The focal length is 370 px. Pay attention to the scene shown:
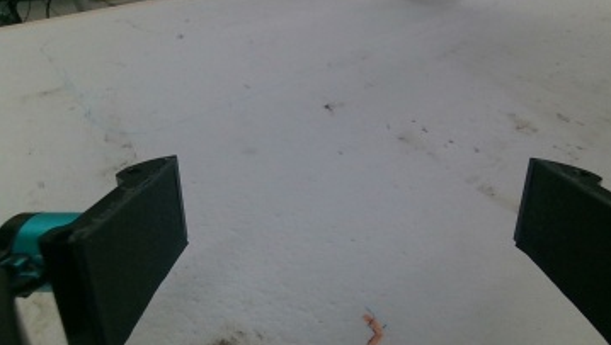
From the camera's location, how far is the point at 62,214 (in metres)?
0.073

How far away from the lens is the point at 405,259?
147 millimetres

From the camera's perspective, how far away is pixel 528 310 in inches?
5.17

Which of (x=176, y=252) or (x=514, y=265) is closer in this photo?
(x=176, y=252)

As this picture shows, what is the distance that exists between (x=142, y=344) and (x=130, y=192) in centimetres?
7.1

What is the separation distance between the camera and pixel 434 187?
0.583 feet

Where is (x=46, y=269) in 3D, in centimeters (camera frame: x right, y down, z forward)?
(-4.2, 1.6, 6.1)

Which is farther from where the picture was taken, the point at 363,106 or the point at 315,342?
the point at 363,106

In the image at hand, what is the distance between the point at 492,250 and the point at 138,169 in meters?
0.137

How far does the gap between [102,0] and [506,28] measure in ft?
6.817

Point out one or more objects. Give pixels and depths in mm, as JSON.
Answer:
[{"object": "small orange scrap", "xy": [375, 328], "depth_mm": 126}]

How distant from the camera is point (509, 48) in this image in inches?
11.86

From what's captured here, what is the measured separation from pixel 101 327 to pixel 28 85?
9.55 inches

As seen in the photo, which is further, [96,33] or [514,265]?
[96,33]

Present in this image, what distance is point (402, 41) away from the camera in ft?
1.004

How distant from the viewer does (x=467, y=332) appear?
0.125 metres

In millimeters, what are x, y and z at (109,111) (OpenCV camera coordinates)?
(-116, -36, 222)

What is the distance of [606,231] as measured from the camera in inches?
2.80
